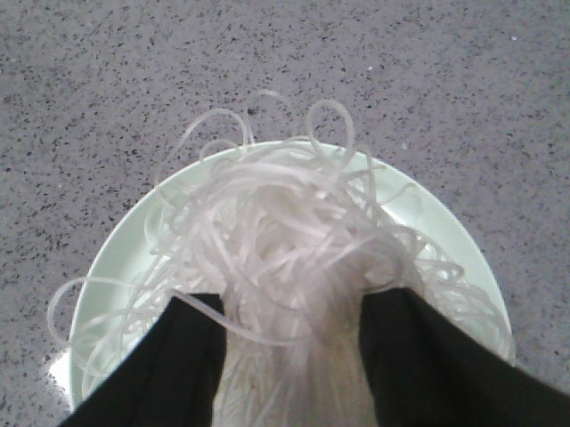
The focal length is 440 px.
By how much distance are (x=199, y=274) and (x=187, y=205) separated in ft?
0.262

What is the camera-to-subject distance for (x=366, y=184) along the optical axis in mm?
221

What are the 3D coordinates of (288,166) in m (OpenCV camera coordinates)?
(0.002, -0.012, 0.144)

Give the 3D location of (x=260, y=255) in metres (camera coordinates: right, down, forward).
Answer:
(-0.006, 0.016, 0.130)

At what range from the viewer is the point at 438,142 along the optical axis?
0.825 feet

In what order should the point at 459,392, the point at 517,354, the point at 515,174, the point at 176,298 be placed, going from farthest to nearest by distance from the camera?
the point at 515,174 > the point at 517,354 > the point at 176,298 > the point at 459,392

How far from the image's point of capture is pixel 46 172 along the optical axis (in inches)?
9.21

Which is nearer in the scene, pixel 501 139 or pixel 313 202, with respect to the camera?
pixel 313 202

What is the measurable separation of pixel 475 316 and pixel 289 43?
0.630 ft

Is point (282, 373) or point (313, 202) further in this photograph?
point (313, 202)

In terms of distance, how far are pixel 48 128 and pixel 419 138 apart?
0.209 metres

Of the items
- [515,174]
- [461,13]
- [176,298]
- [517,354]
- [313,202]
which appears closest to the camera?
[176,298]

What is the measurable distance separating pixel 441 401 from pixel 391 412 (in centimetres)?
1.4

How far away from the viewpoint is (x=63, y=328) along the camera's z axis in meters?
0.200

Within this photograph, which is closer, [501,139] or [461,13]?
[501,139]

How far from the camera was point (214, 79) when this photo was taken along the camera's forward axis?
0.265 metres

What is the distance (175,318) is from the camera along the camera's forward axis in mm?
97

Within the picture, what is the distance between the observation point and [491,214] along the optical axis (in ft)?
0.762

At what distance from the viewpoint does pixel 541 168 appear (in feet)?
0.808

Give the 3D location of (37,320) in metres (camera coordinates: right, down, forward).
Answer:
(-0.111, 0.053, 0.201)

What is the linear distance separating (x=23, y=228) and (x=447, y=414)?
0.705 ft

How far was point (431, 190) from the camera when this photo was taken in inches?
9.34
